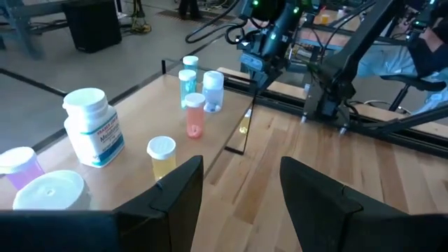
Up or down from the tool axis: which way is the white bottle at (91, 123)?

Go down.

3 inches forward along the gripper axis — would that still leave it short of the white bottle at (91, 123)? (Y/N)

Y

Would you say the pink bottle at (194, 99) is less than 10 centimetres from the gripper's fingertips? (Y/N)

N

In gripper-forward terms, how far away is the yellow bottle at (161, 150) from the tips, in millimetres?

100 millimetres more.

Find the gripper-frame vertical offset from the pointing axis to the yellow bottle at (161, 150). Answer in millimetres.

Go 39 millimetres down.

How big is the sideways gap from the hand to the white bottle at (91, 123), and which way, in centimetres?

Probably 15.0 centimetres to the left.

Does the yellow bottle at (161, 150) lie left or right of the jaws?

Hmm, left.

